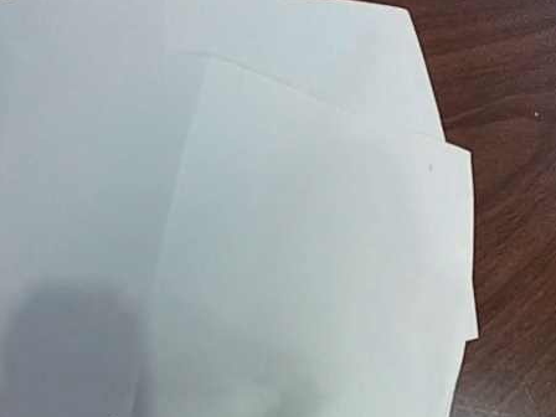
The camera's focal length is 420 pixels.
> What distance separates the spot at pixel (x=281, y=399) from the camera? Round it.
approx. 11 centimetres
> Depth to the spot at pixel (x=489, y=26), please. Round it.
approx. 19 centimetres
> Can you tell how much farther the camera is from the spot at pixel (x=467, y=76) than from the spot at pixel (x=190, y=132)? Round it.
approx. 4 centimetres
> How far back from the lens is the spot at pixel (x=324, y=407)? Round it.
approx. 11 centimetres
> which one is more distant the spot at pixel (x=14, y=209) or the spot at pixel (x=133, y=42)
the spot at pixel (x=133, y=42)
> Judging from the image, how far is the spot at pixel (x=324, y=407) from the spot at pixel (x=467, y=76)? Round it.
approx. 15 centimetres
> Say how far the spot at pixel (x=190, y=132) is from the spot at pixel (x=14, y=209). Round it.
approx. 6 centimetres
